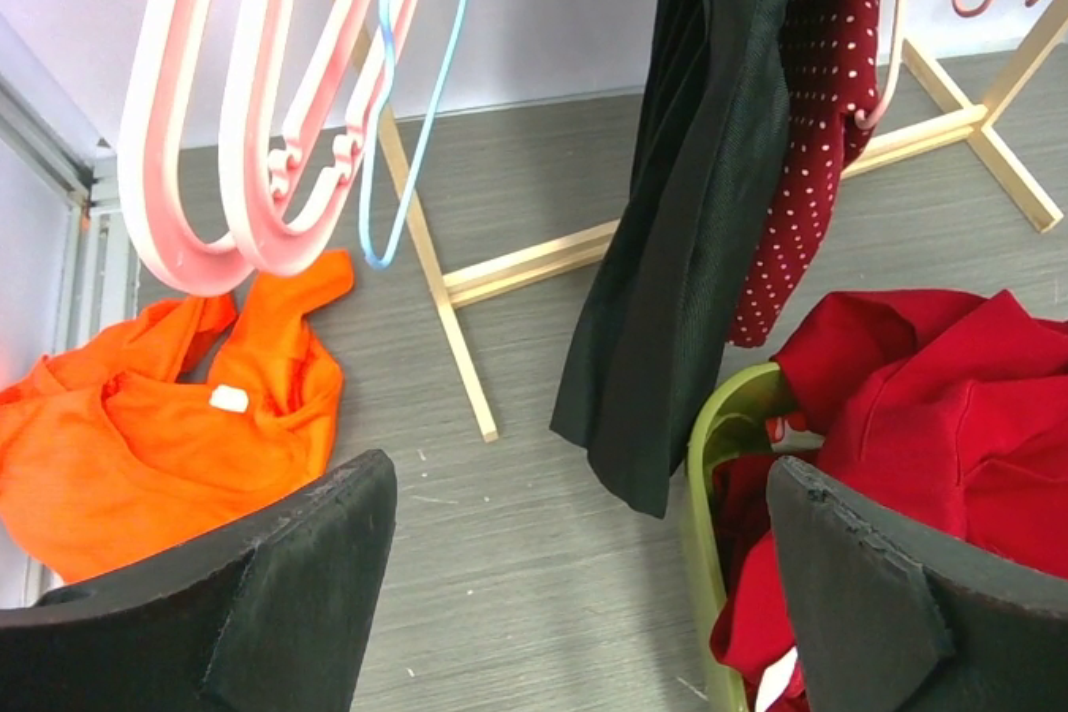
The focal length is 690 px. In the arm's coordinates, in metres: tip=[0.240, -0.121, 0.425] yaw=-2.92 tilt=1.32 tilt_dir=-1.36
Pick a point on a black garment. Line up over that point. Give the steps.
Black garment: pixel (654, 321)
Where the gripper would land: (556, 619)
Gap right in the picture ≈ 0.040 m
Gap up in the picture ≈ 0.109 m
Picture right, in the arm's axes = (cos(yaw), sin(yaw)) = (cos(-2.92), sin(-2.92)) = (-0.976, -0.220)
Picture up, in the arm's axes = (-sin(yaw), cos(yaw)) = (0.220, -0.976)
Move = gap right * picture right + gap up * picture up = 0.040 * (-0.976, -0.220) + 0.109 * (0.220, -0.976) = (-0.015, -0.115) m
Goal = tip + move = (0.240, -0.121) + (-0.015, -0.115) = (0.225, -0.236) m
Length of the move = sqrt((-0.015)^2 + (-0.115)^2) = 0.116 m
Already lined up (within 0.02 m)? 0.116 >= 0.02, so no
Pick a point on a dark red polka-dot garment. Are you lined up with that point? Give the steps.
Dark red polka-dot garment: pixel (826, 37)
Where the gripper would land: (556, 619)
Gap right in the picture ≈ 0.119 m
Gap up in the picture ≈ 0.231 m
Picture right, in the arm's axes = (cos(yaw), sin(yaw)) = (cos(-2.92), sin(-2.92)) = (-0.976, -0.220)
Picture up, in the arm's axes = (-sin(yaw), cos(yaw)) = (0.220, -0.976)
Move = gap right * picture right + gap up * picture up = 0.119 * (-0.976, -0.220) + 0.231 * (0.220, -0.976) = (-0.065, -0.252) m
Goal = tip + move = (0.240, -0.121) + (-0.065, -0.252) = (0.175, -0.373) m
Length of the move = sqrt((-0.065)^2 + (-0.252)^2) = 0.260 m
Lined up (within 0.02 m)? 0.260 >= 0.02, so no
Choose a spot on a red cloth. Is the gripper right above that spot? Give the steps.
Red cloth: pixel (962, 396)
Where the gripper would land: (556, 619)
Gap right in the picture ≈ 0.197 m
Gap up in the picture ≈ 0.084 m
Picture right, in the arm's axes = (cos(yaw), sin(yaw)) = (cos(-2.92), sin(-2.92)) = (-0.976, -0.220)
Picture up, in the arm's axes = (-sin(yaw), cos(yaw)) = (0.220, -0.976)
Move = gap right * picture right + gap up * picture up = 0.197 * (-0.976, -0.220) + 0.084 * (0.220, -0.976) = (-0.174, -0.125) m
Goal = tip + move = (0.240, -0.121) + (-0.174, -0.125) = (0.066, -0.246) m
Length of the move = sqrt((-0.174)^2 + (-0.125)^2) = 0.214 m
Lined up (within 0.02 m)? 0.214 >= 0.02, so no
